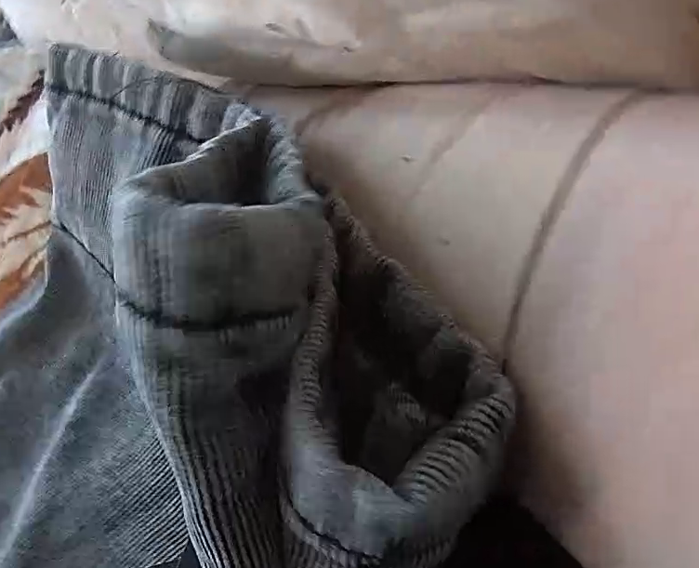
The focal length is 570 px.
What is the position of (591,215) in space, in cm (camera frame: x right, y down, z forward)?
(3.1, -1.0, 6.9)

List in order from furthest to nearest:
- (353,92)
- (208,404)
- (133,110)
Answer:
1. (133,110)
2. (353,92)
3. (208,404)

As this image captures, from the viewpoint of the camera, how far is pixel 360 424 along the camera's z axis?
8.2 cm

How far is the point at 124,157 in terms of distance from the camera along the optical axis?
0.493 ft

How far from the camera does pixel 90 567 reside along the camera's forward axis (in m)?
0.118

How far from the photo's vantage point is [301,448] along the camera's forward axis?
0.071 m

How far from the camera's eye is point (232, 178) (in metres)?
0.094

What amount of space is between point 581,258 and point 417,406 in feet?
0.103

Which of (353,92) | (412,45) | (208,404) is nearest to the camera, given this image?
(208,404)

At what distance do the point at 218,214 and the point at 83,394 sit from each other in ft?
0.352

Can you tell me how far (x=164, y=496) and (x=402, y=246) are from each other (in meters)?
0.082

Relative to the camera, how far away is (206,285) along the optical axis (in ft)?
0.228

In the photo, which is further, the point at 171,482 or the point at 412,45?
the point at 171,482

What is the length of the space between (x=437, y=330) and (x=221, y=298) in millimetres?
31

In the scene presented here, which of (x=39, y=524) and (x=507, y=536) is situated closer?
(x=507, y=536)

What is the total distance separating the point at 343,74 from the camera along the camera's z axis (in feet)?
0.378

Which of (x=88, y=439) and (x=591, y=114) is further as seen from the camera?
(x=88, y=439)

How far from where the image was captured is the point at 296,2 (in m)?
0.095

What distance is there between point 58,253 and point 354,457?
5.82 inches

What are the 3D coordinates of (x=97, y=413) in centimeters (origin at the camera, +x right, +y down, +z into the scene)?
(-7.0, 3.4, 14.4)

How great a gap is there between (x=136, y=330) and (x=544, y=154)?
6.1 centimetres

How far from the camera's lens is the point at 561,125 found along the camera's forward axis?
3.07 inches

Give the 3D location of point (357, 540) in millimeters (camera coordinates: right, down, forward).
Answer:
(1, 31, 65)
